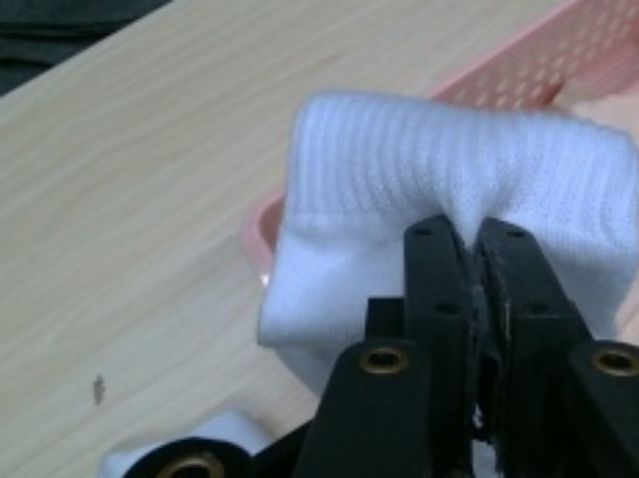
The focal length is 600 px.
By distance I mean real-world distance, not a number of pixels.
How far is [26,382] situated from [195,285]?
10.5cm

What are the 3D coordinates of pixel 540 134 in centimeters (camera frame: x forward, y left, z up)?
(12.8, -4.9, 2.4)

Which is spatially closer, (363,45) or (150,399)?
(150,399)

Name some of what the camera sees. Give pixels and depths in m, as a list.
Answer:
- white ribbed cotton sock (463, 175): 0.123 m

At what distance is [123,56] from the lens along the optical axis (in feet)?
1.439

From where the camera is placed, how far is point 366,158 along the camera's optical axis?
139 mm

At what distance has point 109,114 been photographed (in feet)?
1.386

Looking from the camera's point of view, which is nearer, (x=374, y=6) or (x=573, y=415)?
(x=573, y=415)

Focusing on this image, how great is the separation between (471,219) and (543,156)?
24mm

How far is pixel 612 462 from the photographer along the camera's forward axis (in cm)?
5.7

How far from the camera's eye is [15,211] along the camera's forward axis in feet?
1.332

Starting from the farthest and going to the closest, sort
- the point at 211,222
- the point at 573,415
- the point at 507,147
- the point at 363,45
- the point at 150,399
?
the point at 363,45 → the point at 211,222 → the point at 150,399 → the point at 507,147 → the point at 573,415

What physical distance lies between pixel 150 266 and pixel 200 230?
0.116ft

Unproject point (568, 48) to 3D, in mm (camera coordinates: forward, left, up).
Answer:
(329, -144, 111)

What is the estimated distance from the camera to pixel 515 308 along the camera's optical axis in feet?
0.259

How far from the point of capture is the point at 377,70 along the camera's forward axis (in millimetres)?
400

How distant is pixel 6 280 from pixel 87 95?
13.2cm

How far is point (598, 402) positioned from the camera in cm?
6.2
